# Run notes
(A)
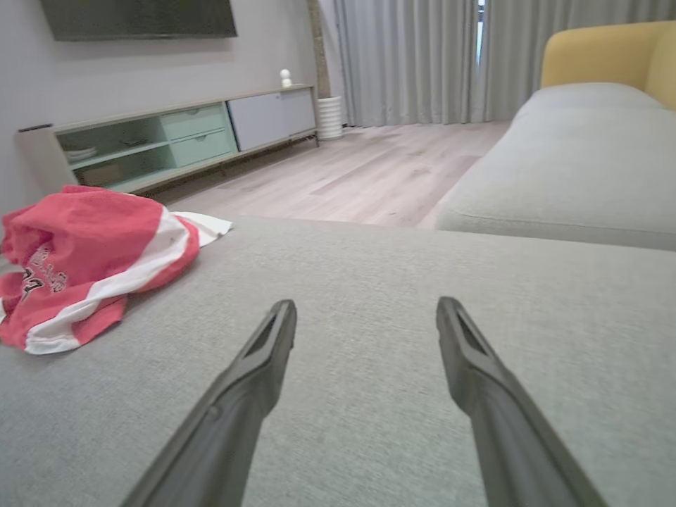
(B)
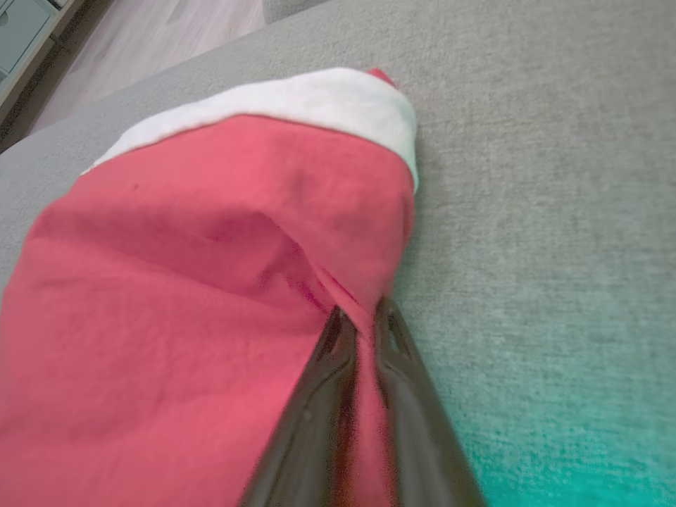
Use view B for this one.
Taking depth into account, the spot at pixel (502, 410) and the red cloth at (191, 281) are 0.09 meters apart.
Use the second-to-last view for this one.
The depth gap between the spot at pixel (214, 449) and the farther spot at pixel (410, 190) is 1.72 meters.
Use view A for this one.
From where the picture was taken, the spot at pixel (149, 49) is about 2.23 meters away.
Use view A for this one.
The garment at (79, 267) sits 0.34 meters from the camera.
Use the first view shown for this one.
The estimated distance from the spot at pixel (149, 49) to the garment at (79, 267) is 2.44 meters.
